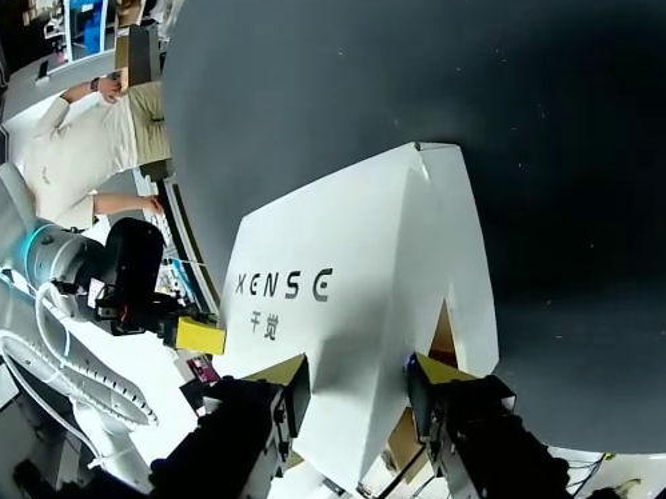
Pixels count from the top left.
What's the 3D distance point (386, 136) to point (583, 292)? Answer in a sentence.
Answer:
The distance of point (386, 136) from point (583, 292) is about 14.5 cm.
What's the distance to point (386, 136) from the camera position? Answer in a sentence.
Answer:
Point (386, 136) lies at roughly 16.2 cm from the camera.
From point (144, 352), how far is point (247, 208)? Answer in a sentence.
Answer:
The actual distance between point (144, 352) and point (247, 208) is close to 330.0 cm.
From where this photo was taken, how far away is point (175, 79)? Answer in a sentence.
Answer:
Point (175, 79) lies at roughly 45.4 cm from the camera.
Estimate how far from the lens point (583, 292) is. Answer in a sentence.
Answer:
From the viewpoint of this photo, point (583, 292) is 9.8 cm away.
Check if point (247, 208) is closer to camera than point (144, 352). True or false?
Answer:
true
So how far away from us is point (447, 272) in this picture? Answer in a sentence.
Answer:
In camera coordinates, point (447, 272) has a depth of 11.6 cm.
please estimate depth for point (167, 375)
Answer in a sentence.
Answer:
In this image, the depth of point (167, 375) is roughly 265.3 cm.
